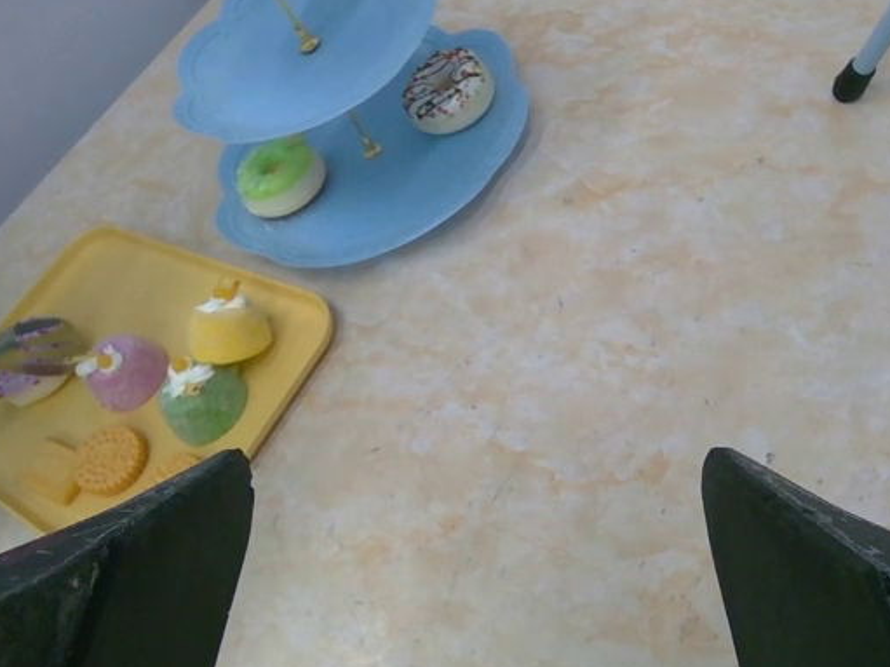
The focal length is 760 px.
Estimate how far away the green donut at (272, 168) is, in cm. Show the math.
Physical size ≈ 6.4 cm
Opposite edges: (236, 187), (311, 149)
Size in pixels = √((311 − 236)² + (187 − 149)²) = 84 px
Distance from the camera = focal length × physical size ÷ size in pixels = 760 × 6.4 ÷ 84 = 57.9 cm
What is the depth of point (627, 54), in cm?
57.2
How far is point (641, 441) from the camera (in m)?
0.401
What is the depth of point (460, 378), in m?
0.459
